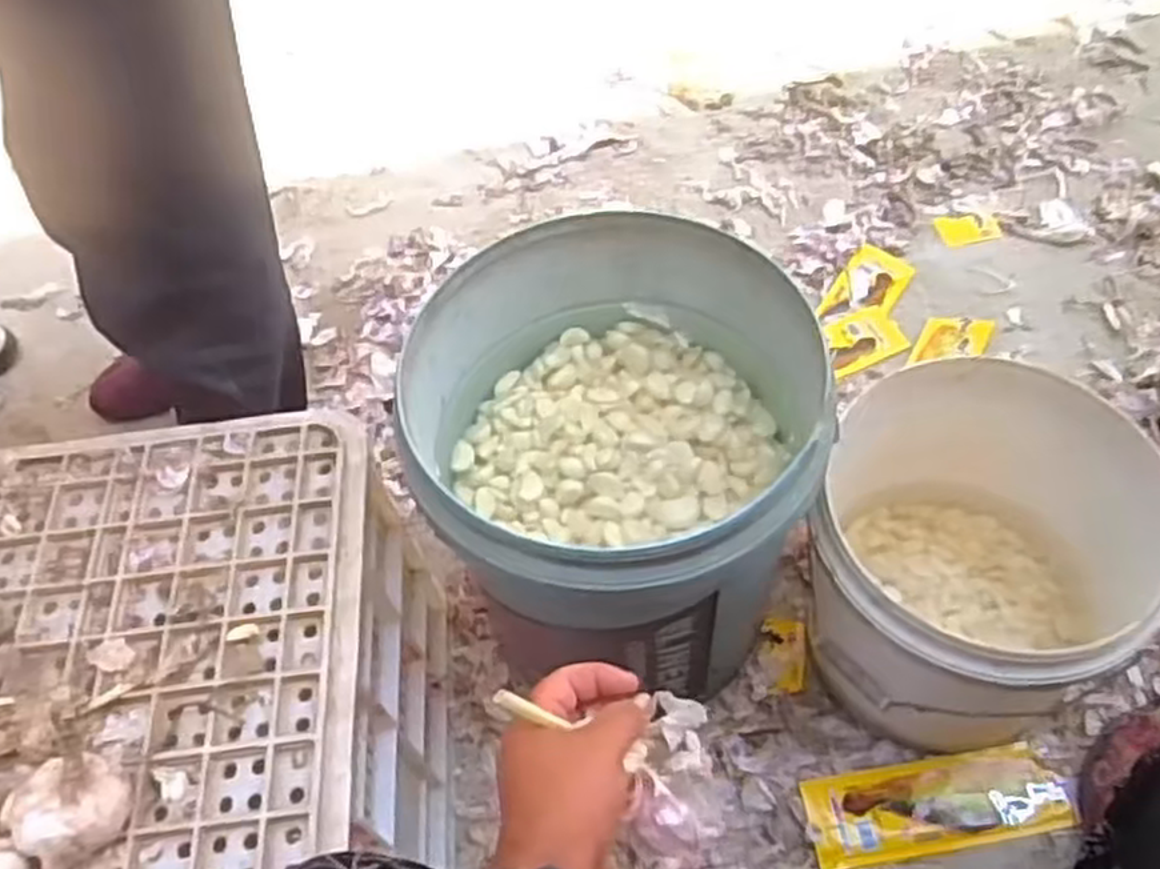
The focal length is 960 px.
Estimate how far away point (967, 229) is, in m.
1.249
